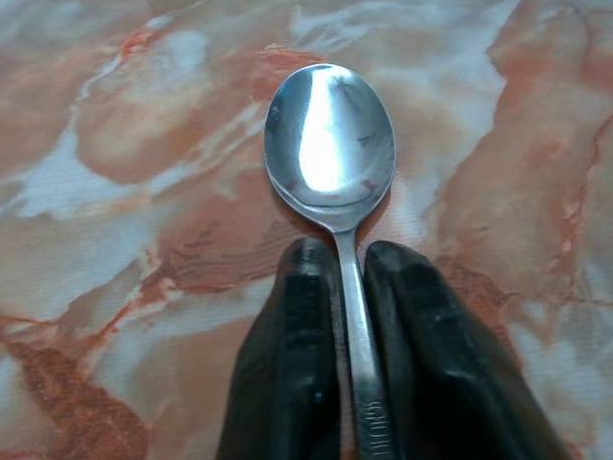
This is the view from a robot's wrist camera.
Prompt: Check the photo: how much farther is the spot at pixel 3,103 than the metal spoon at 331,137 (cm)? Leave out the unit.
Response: 3.1

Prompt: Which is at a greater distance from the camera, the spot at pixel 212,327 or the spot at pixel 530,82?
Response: spot at pixel 530,82

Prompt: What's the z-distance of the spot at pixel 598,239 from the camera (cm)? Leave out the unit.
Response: 10.2

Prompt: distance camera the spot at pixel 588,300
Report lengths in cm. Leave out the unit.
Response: 9.3

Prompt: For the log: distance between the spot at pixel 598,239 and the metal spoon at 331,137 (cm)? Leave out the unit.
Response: 7.7

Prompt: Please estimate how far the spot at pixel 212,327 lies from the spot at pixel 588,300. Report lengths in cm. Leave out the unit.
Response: 8.8

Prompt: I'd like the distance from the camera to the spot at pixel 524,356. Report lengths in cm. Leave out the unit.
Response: 8.6

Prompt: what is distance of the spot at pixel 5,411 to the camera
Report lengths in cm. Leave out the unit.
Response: 8.6

